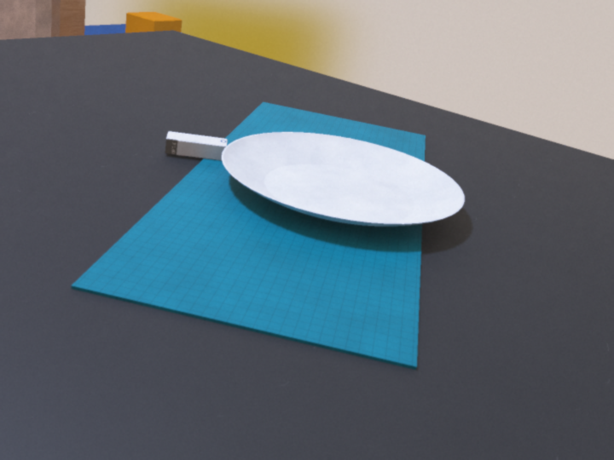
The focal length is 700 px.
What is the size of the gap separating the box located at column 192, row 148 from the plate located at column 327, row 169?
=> Approximately 1 centimeter.
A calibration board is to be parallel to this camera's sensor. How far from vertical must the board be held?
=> Approximately 24°.
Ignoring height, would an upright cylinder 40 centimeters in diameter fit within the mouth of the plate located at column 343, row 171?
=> No.
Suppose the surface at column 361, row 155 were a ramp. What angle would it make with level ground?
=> Approximately 25°.
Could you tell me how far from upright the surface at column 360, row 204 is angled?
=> Approximately 90°.
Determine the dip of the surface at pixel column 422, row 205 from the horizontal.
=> Approximately 22°.
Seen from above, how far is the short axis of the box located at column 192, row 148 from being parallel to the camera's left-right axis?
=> Approximately 80°.
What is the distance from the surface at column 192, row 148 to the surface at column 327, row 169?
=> Approximately 16 centimeters.
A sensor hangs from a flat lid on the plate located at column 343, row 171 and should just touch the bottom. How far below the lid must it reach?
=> Approximately 2 centimeters.
